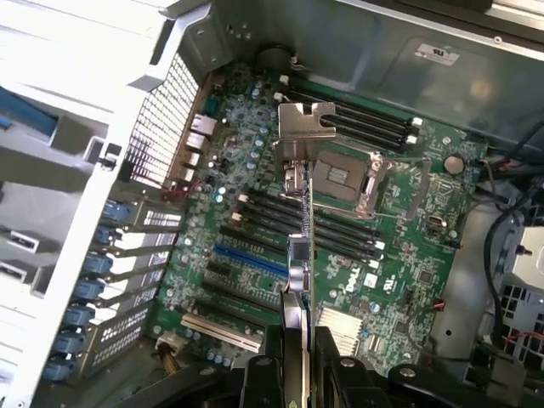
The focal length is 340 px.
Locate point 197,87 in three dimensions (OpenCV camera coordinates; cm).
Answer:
(-7.4, -12.1, 33.6)

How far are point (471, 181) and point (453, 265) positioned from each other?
0.298ft

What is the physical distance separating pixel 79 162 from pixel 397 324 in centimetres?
40.4

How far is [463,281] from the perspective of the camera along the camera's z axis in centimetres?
35.0

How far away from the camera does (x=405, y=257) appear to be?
346 millimetres

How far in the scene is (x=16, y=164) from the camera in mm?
307

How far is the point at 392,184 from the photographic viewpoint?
35.4cm

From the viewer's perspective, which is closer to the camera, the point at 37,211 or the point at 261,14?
the point at 261,14

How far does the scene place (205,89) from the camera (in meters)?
0.354

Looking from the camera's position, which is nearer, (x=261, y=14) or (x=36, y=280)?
(x=261, y=14)

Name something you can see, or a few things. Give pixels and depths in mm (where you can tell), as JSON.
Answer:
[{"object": "CPU socket", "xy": [353, 174], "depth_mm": 358}, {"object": "gpu", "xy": [297, 256]}]

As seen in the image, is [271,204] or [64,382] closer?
[64,382]

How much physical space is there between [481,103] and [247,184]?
9.16 inches

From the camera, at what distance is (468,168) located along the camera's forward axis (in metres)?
0.350

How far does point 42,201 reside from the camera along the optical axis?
15.61 inches

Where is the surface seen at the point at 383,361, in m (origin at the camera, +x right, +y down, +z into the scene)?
(0.114, 0.156, 0.338)

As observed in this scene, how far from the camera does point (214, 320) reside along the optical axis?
0.358 metres

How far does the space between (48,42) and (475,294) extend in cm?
58.9
